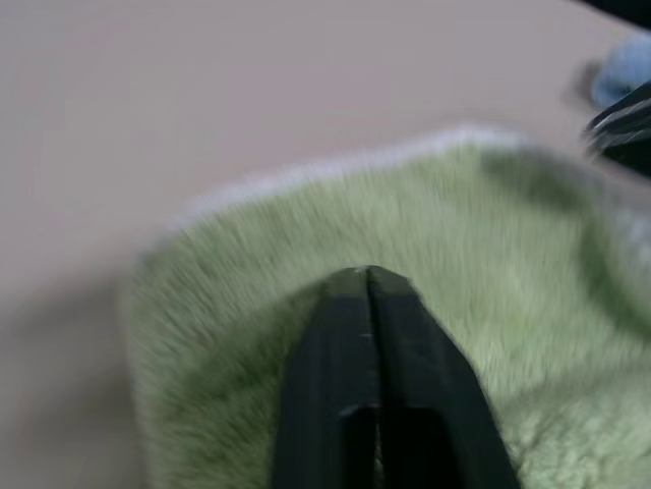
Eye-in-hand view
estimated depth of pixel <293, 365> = 6.3cm
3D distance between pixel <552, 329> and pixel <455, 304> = 2.8cm
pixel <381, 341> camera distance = 6.9cm
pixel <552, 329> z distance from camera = 10.5cm
